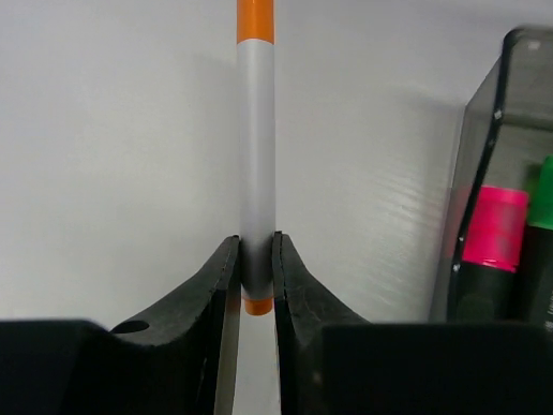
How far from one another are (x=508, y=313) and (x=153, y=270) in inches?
6.16

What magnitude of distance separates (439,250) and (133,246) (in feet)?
0.475

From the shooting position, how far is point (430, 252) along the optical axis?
7.44 inches

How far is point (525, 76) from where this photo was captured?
15.4 cm

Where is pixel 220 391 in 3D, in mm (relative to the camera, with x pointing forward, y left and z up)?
(88, 12, -38)

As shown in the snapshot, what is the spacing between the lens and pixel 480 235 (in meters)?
0.168

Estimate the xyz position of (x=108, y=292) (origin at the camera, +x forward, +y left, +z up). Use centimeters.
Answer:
(20.9, 8.3, -4.2)

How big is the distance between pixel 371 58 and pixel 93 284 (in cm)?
17.6

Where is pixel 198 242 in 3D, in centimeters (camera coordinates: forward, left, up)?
(20.5, 3.7, -1.7)

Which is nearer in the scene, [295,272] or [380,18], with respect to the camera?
[295,272]

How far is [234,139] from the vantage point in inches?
8.18

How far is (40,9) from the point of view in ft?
0.763

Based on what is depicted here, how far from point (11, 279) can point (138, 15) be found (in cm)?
15.4

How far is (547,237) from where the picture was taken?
6.53 inches

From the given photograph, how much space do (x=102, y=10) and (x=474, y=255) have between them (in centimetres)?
22.4

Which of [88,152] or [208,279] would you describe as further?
[88,152]

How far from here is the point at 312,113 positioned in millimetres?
203

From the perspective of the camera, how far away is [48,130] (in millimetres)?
223

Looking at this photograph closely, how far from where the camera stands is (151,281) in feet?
0.677

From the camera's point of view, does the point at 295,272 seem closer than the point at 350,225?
Yes

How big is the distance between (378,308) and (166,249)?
103mm

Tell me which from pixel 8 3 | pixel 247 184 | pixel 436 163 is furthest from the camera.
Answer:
pixel 8 3

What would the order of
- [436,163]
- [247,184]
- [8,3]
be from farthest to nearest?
[8,3] > [436,163] > [247,184]
